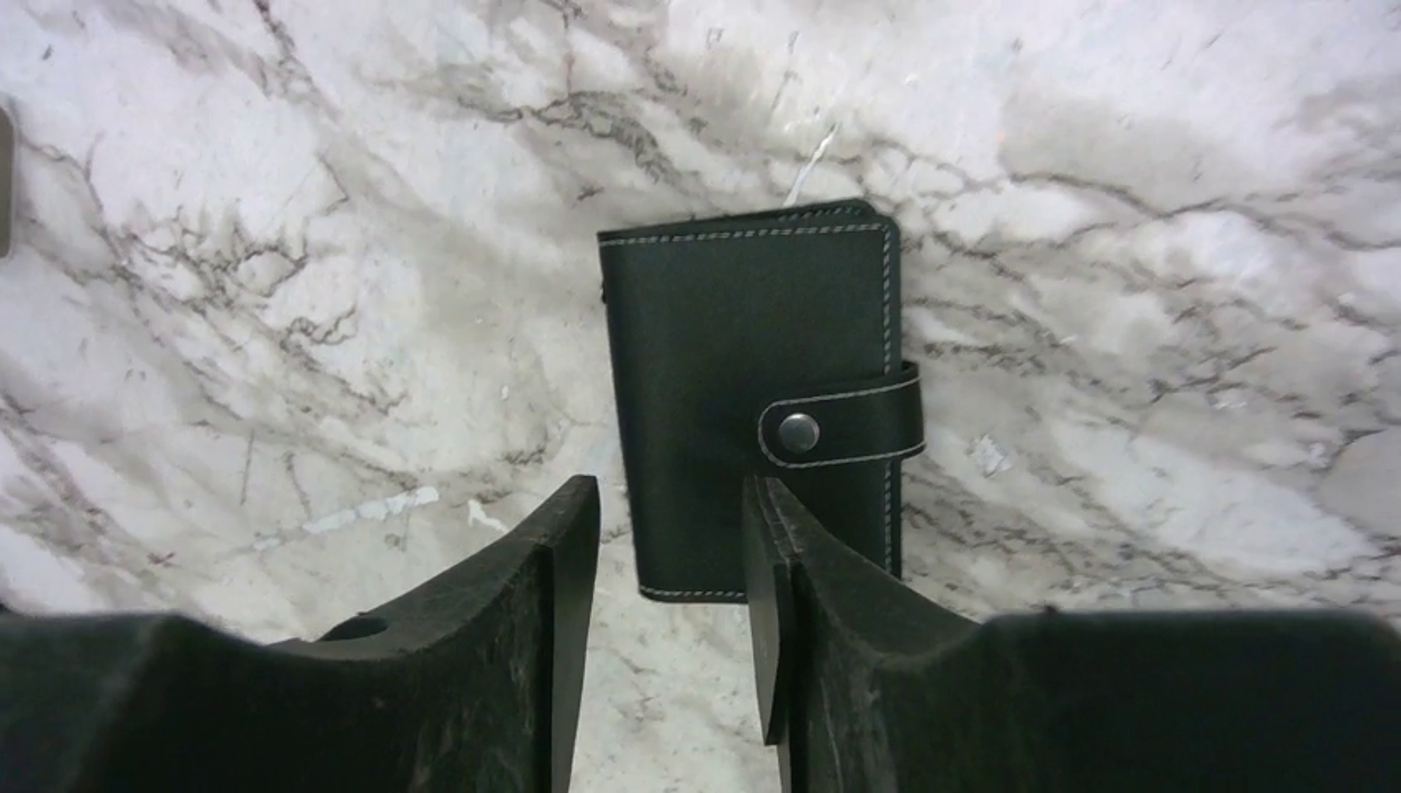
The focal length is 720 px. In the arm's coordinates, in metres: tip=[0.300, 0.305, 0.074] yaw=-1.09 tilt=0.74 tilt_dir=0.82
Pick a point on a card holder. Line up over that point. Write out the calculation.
Card holder: at (765, 387)
Where the gripper would land: (726, 440)
Gap right in the image ~ 0.010 m
Gap up in the image ~ 0.015 m
Image right, in the arm's axes = (cos(yaw), sin(yaw)) = (cos(-1.09), sin(-1.09)) = (0.462, -0.887)
Image up, in the arm's axes = (-sin(yaw), cos(yaw)) = (0.887, 0.462)
Move = gap right * image right + gap up * image up = 0.010 * (0.462, -0.887) + 0.015 * (0.887, 0.462) = (0.018, -0.002) m
New position = tip + move = (0.300, 0.305) + (0.018, -0.002) = (0.318, 0.303) m
Length of the move = sqrt(0.018**2 + (-0.002)**2) = 0.018 m
Already lined up (within 0.02 m)? 0.018 < 0.02, so yes
